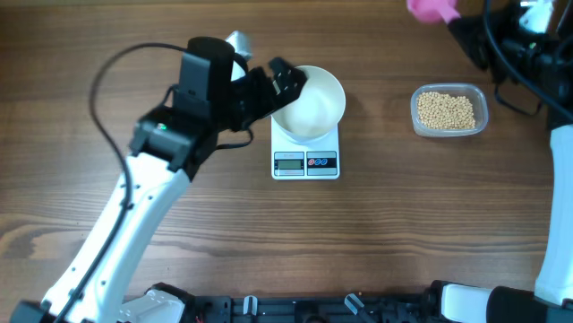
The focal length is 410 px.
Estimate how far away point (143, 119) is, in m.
0.463
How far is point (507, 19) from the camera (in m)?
0.508
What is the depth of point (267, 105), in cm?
58.0
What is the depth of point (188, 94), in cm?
48.5
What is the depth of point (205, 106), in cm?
48.6
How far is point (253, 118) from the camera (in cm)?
60.5
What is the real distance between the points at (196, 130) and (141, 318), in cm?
26.9
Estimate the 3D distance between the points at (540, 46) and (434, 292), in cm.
42.7
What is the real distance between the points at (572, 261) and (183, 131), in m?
0.413
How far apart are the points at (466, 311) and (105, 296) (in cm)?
48.7
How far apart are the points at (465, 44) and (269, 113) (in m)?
0.284
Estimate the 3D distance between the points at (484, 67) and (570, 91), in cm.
17.6
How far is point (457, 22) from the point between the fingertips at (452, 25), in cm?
1.1
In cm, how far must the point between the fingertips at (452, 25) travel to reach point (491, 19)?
6.7
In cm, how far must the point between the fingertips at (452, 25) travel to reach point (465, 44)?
6.8
